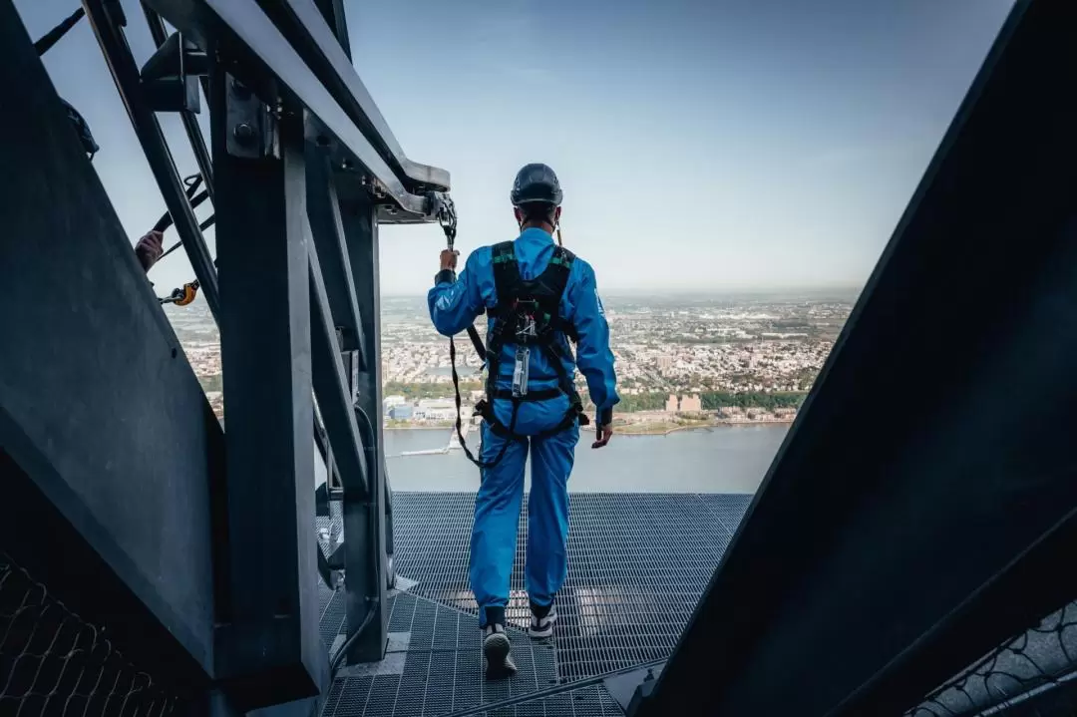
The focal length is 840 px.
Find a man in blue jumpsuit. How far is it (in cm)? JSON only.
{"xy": [527, 415], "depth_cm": 316.1}
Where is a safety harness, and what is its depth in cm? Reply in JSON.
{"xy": [525, 333], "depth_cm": 313.0}
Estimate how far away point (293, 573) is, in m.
1.97
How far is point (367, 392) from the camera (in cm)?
299.3
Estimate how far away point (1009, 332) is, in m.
1.48
